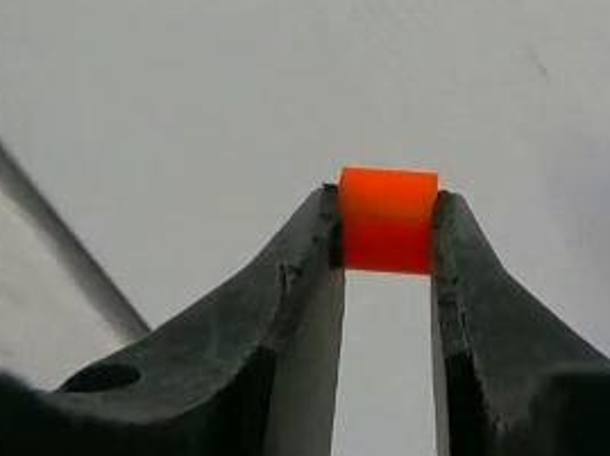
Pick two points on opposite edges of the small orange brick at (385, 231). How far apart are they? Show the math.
Real size: about 1.6 cm
Endpoints: (384, 271), (388, 169)
Size in the image = sqrt((388 - 384)^2 + (271 - 169)^2) = 102 px
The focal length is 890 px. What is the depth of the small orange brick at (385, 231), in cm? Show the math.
Distance from the camera = focal length * real size / size in the image = 890 * 1.6 / 102 = 14.0 cm
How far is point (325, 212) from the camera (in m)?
0.13
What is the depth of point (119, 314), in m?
0.34
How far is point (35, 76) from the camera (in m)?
0.32
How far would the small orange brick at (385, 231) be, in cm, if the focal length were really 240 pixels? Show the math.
Distance from the camera = focal length * real size / size in the image = 240 * 1.6 / 102 = 3.8 cm
